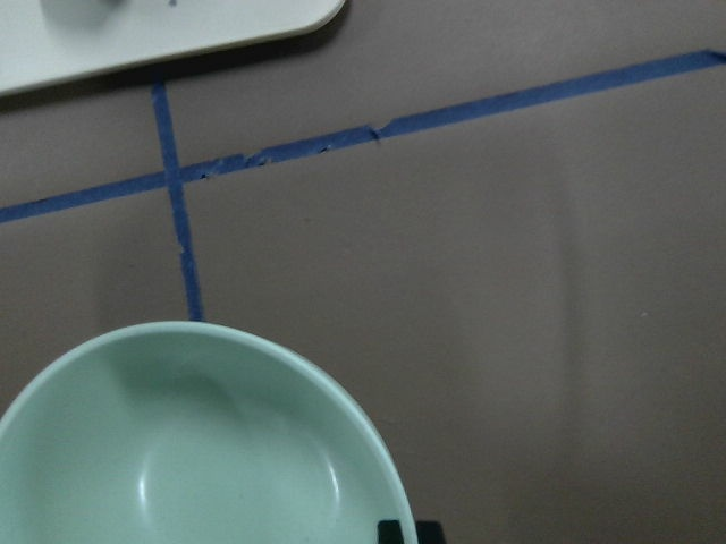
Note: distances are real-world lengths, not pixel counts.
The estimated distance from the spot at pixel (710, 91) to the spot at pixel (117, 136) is 33.9 cm.
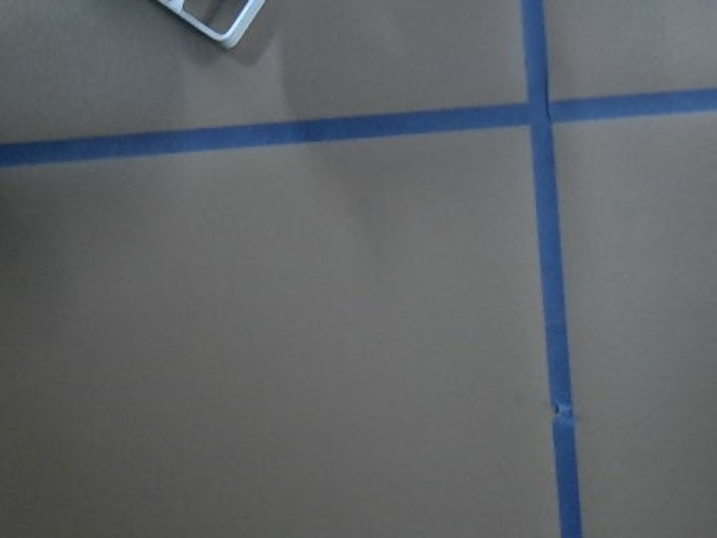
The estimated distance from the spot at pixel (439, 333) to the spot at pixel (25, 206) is 18.9 cm.
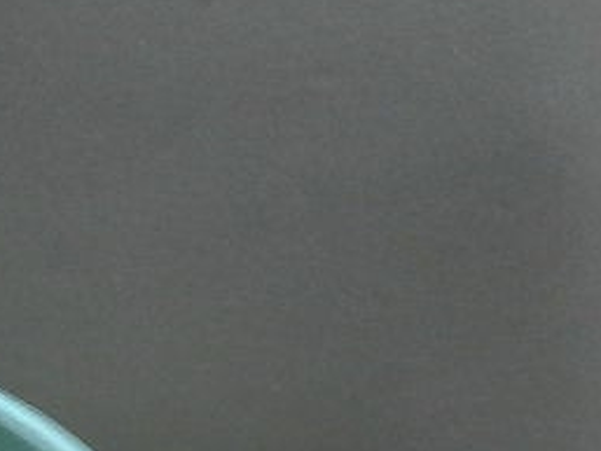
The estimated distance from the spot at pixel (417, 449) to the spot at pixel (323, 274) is 3.7 cm.
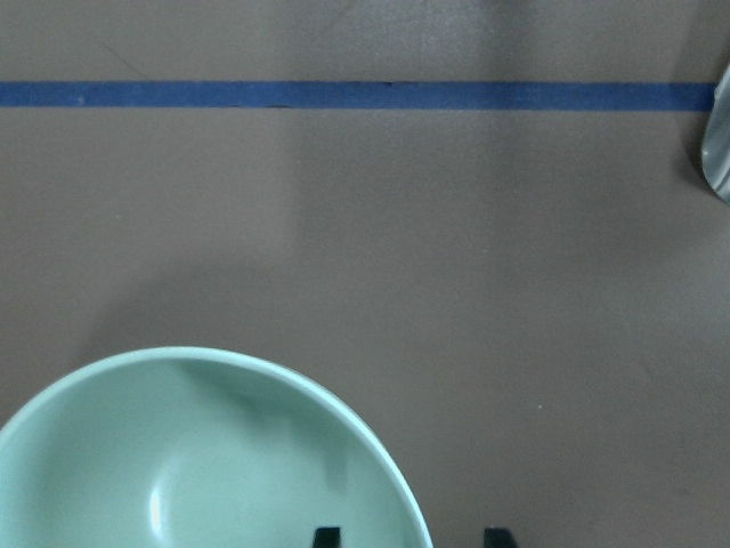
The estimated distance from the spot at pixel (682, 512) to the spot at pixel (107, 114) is 25.4 cm.
